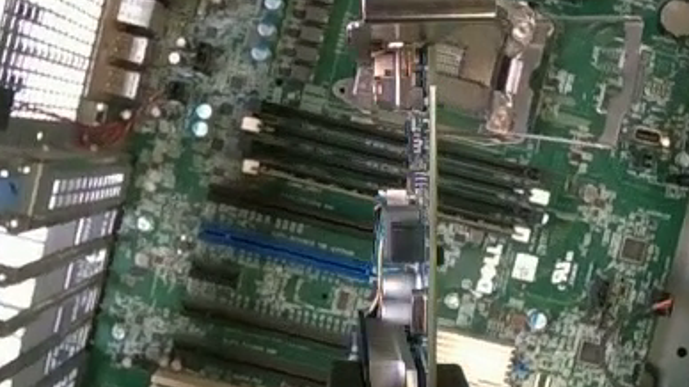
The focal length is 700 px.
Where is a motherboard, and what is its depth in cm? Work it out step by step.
Location: (267, 144)
Endpoints: (134, 122), (682, 223)
Size in pixels = √((682 - 134)² + (223 - 122)²) = 557 px
True size ≈ 28.8 cm
Distance from the camera = focal length × true size / size in pixels = 700 × 28.8 / 557 = 36.2 cm
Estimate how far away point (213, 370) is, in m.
0.36
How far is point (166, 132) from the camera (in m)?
0.36
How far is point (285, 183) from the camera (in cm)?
36.1
